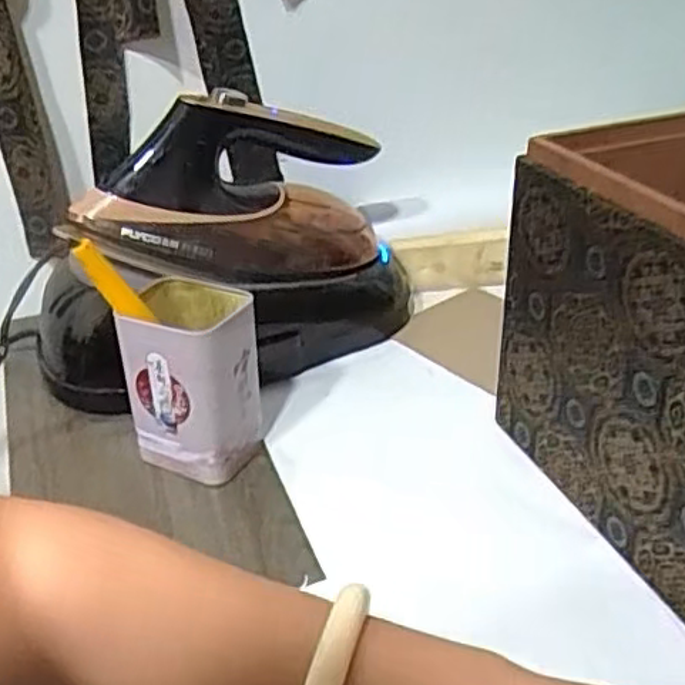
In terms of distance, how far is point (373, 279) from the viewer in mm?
650

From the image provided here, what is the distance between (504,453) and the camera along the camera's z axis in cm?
55.8

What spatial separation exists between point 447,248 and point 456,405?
16.6 cm

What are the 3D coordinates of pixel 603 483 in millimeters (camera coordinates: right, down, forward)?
(145, 78, 479)

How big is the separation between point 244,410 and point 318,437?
0.066 metres

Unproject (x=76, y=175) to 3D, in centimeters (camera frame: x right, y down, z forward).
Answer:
(-21.2, -13.3, 63.2)

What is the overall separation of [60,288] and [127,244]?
82 millimetres

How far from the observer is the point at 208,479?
1.711 ft

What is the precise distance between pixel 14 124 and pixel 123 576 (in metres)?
0.418

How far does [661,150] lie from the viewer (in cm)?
50.4

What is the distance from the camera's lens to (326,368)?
622 mm

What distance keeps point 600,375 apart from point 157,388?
0.255 metres

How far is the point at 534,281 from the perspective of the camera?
48.6 centimetres

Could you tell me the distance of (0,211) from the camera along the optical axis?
0.638 metres

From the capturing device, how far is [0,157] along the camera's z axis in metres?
0.616

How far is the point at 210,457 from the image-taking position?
1.696ft

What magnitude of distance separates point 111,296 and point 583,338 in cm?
26.8

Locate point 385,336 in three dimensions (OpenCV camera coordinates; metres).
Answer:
(0.032, -0.006, 0.657)
